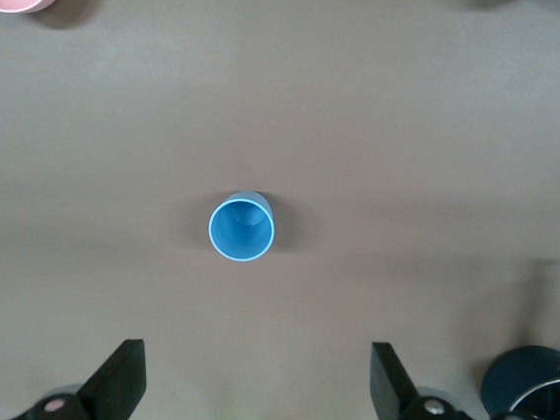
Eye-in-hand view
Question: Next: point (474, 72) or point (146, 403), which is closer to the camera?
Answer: point (474, 72)

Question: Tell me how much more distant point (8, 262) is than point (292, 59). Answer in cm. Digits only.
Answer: 9.8

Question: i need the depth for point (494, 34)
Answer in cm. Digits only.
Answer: 48.7

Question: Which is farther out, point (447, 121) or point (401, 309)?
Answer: point (401, 309)

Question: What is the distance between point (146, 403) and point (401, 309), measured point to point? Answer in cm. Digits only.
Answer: 46.7

